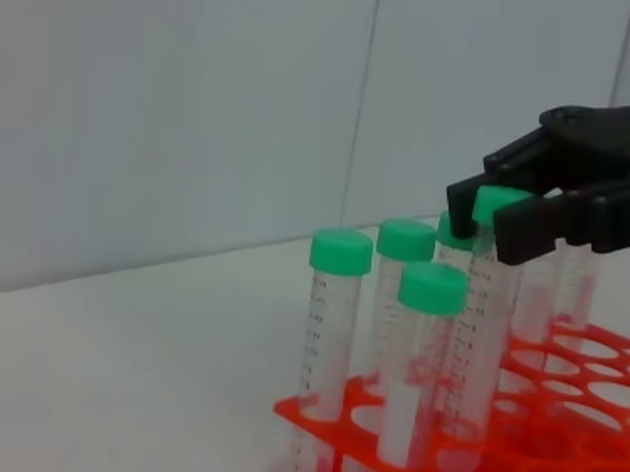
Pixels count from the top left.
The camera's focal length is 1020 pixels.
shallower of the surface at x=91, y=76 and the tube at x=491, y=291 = tube at x=491, y=291
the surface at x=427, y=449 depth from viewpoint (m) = 0.34
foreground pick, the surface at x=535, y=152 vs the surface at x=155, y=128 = surface at x=535, y=152
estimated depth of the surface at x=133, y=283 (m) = 0.60
